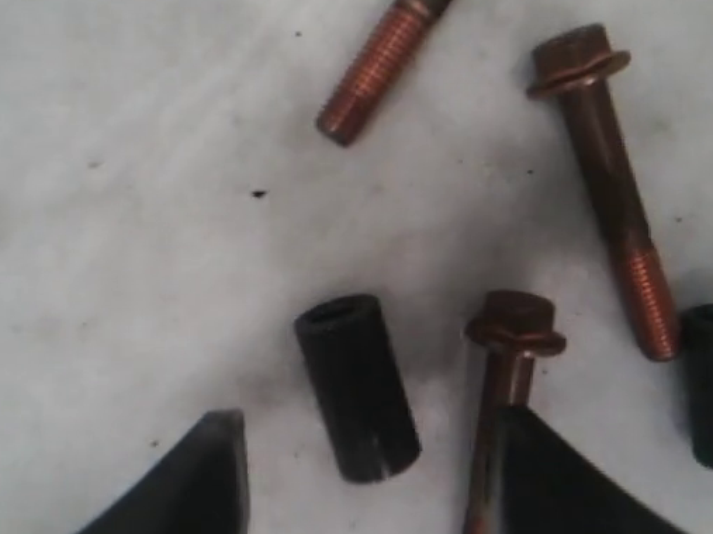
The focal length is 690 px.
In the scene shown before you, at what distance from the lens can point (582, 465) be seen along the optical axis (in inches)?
3.66

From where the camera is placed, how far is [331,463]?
15.1 cm

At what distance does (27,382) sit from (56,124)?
0.050 meters

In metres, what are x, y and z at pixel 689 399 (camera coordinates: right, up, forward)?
(0.072, -0.029, 0.151)

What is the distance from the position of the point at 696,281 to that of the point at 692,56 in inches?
1.94

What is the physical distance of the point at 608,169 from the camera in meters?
0.138

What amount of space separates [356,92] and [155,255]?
0.050 metres

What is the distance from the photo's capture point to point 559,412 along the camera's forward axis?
0.516ft

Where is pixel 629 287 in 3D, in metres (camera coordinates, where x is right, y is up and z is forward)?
(0.057, -0.004, 0.145)

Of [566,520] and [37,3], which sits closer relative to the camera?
[566,520]

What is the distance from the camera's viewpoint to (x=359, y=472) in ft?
0.449

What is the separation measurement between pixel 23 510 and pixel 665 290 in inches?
5.44

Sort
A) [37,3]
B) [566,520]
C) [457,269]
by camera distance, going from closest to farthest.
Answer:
[566,520] → [37,3] → [457,269]

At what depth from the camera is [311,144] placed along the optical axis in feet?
0.456

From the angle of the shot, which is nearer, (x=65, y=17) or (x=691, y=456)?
(x=65, y=17)

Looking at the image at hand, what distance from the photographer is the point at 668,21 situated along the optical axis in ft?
0.485

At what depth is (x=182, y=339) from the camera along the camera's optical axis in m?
0.141

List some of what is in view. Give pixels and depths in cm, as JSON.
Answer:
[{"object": "sleeve", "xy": [359, 385], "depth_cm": 13.2}]
